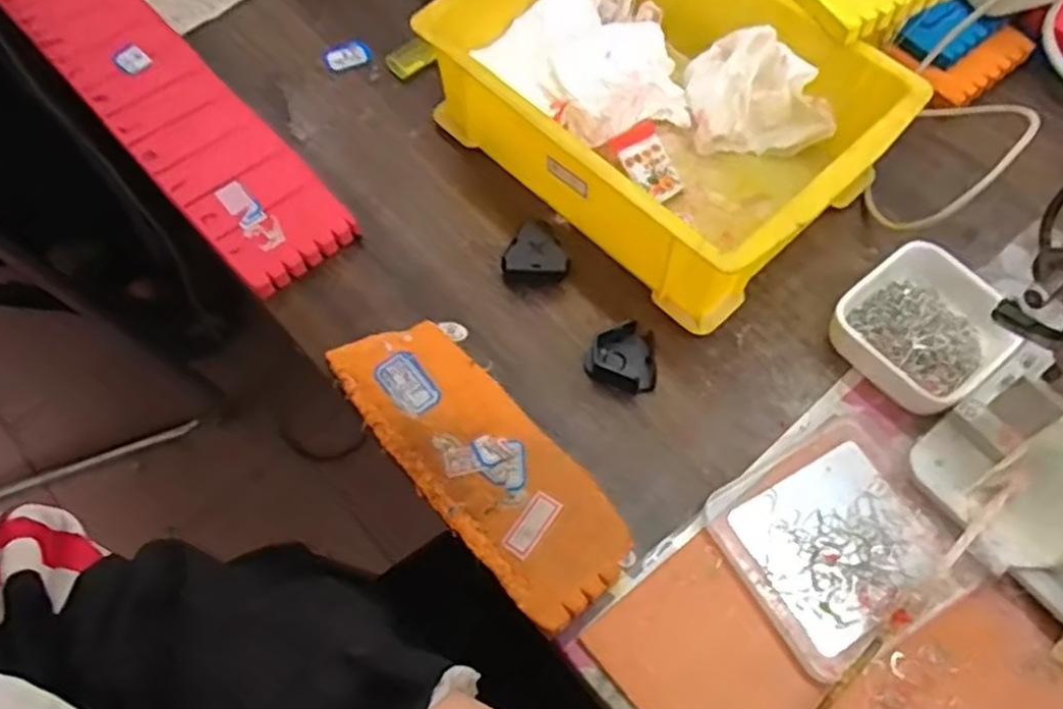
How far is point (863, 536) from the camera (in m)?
0.38
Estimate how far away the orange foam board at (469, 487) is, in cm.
40.4
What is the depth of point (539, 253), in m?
0.44
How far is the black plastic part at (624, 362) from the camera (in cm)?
43.3
